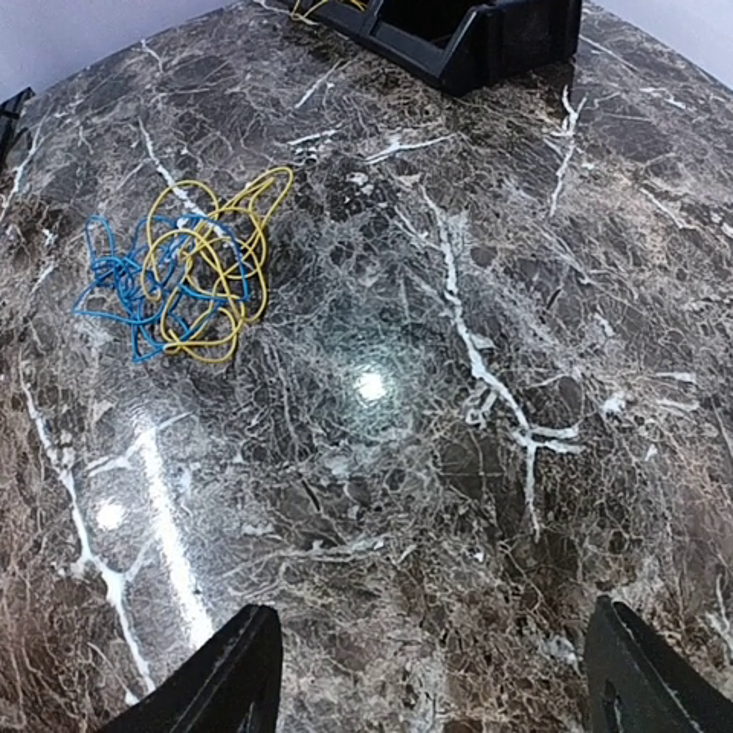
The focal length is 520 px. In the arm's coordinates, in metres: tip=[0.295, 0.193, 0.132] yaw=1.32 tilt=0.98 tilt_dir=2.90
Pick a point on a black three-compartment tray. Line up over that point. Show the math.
Black three-compartment tray: at (461, 46)
Going straight down, the gripper lands at: (441, 640)
Error right in the image ~ 0.021 m
Error up in the image ~ 0.371 m
Image right, in the arm's axes = (cos(yaw), sin(yaw)) = (cos(1.32), sin(1.32)) = (0.248, 0.969)
Image up, in the arm's axes = (-sin(yaw), cos(yaw)) = (-0.969, 0.248)
Move = error right * image right + error up * image up = 0.021 * (0.248, 0.969) + 0.371 * (-0.969, 0.248) = (-0.354, 0.112) m
New position = tip + move = (0.295, 0.193) + (-0.354, 0.112) = (-0.059, 0.305) m
Distance to move = sqrt((-0.354)**2 + 0.112**2) = 0.371 m
Already lined up (within 0.02 m)? 0.371 >= 0.02, so no
